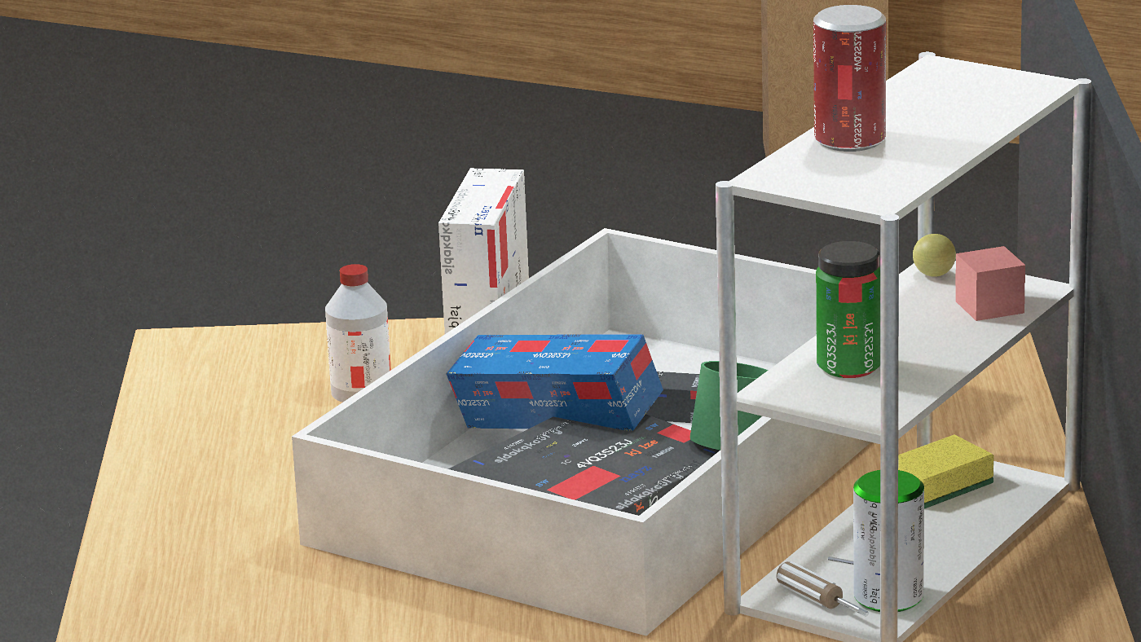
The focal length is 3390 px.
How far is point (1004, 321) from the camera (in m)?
3.274
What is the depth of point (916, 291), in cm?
334.8
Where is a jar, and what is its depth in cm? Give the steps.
Position in the image: (848, 309)
Edge pixels: (848, 241), (848, 377)
Size in pixels = 377 - 241 = 136 px
Actual size ≈ 12.7 cm
Distance from the camera = focal length · actual size / size in pixels = 3390 · 12.7 / 136 = 316.6 cm
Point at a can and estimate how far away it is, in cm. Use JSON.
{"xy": [871, 540], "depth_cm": 316.4}
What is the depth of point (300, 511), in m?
3.366
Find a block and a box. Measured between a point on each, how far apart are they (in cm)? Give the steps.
Block: pixel (990, 283), depth ≈ 326.5 cm
Box: pixel (555, 380), depth ≈ 345.4 cm
Difference in the image plane ≈ 43.1 cm
Depth difference = 345.4 - 326.5 = 18.9 cm
Straight-line distance = √(difference in the image plane² + depth difference²) = √(43.1² + 18.9²) = 47.1 cm
